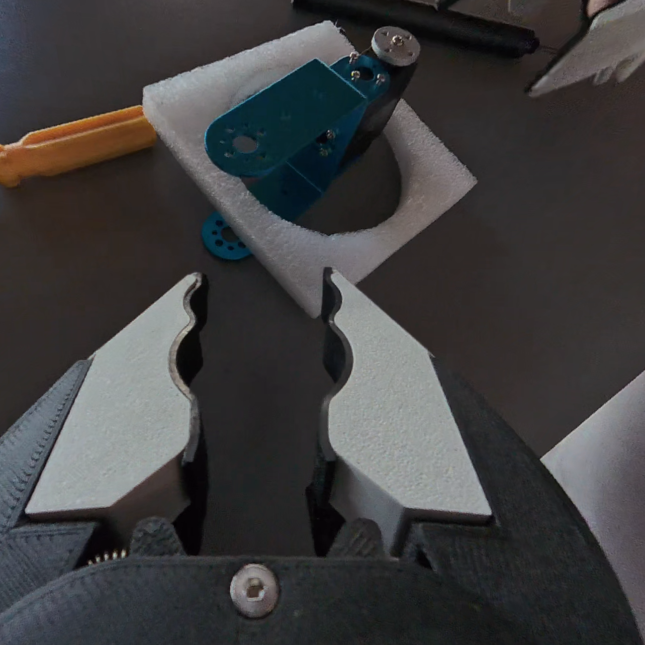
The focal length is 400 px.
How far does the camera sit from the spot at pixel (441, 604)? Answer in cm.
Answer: 5
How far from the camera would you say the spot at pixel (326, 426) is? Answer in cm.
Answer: 8
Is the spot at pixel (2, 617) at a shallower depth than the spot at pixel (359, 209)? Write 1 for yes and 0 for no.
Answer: 1
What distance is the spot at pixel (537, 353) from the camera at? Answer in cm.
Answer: 20
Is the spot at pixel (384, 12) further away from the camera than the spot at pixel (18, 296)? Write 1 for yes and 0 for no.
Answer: 1
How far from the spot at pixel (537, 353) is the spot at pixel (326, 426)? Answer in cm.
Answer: 15
